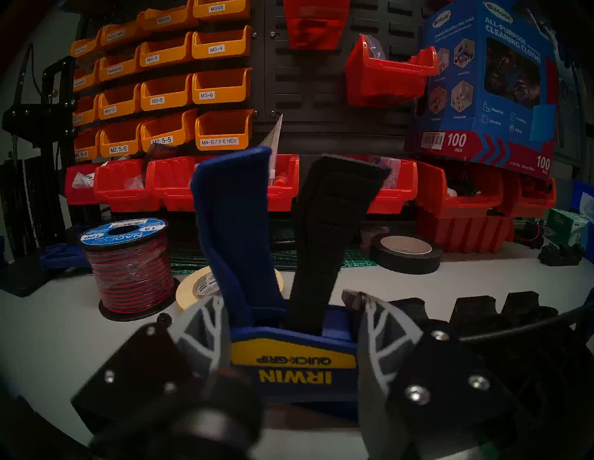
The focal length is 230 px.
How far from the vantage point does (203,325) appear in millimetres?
86

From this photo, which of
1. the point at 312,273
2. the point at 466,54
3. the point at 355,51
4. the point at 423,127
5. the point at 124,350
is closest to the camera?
the point at 124,350

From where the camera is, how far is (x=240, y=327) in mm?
104

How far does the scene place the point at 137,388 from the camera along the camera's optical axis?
49mm

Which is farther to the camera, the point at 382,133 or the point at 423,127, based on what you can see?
the point at 382,133

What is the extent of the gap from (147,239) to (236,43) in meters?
0.328

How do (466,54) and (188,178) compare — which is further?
(188,178)

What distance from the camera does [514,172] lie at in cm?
28.1

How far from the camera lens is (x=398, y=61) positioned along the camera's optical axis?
386 mm

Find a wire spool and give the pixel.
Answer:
(127, 268)

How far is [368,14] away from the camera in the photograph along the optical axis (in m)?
0.355

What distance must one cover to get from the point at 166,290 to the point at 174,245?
0.539ft

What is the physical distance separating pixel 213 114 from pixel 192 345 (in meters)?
0.430

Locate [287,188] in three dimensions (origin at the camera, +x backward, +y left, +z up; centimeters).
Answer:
(-28.6, 1.1, 5.5)

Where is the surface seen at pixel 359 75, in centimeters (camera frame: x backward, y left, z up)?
(-29.2, -8.9, 21.9)

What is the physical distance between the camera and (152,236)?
21.8 cm

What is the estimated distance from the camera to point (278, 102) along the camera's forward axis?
41.7 cm

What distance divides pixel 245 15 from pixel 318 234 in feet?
1.503
